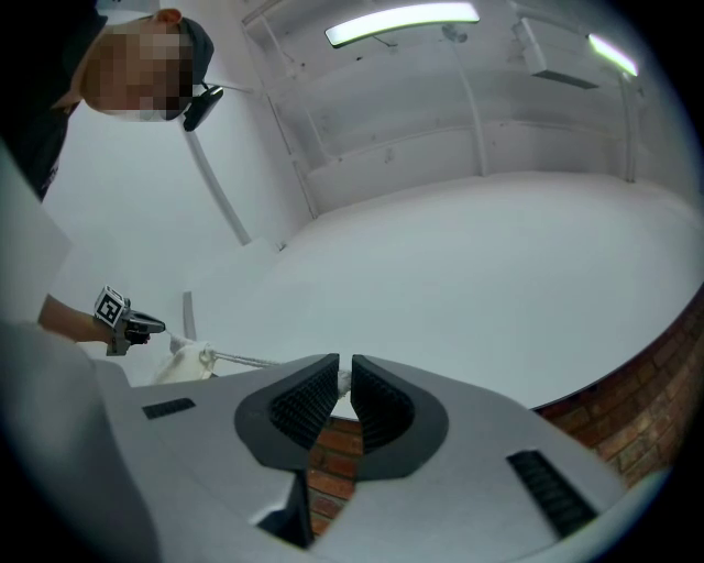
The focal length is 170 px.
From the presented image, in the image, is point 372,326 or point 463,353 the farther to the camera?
point 372,326

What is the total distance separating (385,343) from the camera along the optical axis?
36.3 centimetres

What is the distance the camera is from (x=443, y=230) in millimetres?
662

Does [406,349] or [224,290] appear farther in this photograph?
[224,290]

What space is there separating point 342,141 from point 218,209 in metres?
1.43

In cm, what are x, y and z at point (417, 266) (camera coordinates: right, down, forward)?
(23.4, -3.1, 53.8)

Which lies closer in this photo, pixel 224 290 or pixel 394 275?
pixel 394 275

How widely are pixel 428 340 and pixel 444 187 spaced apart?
54.33 inches

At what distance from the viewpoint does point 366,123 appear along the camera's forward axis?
1338 mm

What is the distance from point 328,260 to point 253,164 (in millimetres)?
1043

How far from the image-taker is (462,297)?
0.38 meters

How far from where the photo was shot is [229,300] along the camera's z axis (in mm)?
728

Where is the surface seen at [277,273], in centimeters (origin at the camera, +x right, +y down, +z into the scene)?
(-40.6, -1.5, 91.5)

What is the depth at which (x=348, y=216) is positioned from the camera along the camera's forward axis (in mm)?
1361

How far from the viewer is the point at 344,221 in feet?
4.16

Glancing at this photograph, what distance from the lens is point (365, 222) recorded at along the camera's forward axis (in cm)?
106.8

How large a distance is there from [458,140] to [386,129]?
2.298 feet

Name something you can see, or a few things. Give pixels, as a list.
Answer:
- bunched bag (182, 364)
- cord (237, 357)
